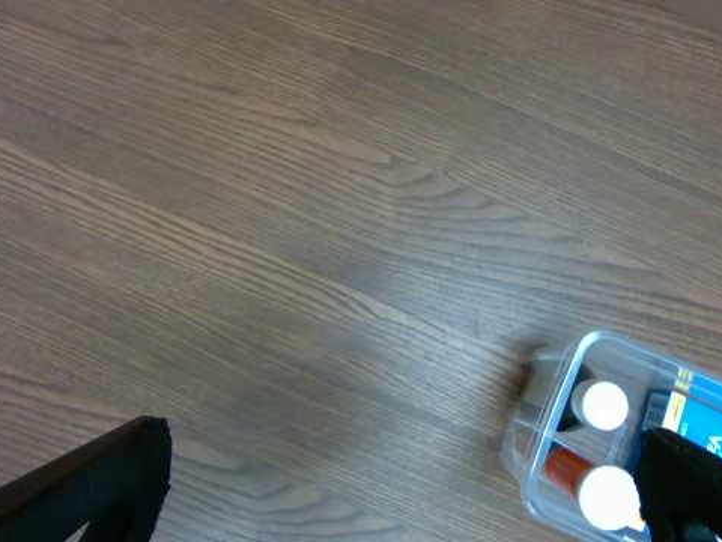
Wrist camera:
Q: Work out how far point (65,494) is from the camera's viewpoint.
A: About 7.0 centimeters from the camera.
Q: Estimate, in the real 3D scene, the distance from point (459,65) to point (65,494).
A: Looks like 45.7 centimeters.
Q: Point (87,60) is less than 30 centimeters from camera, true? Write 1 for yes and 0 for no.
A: 0
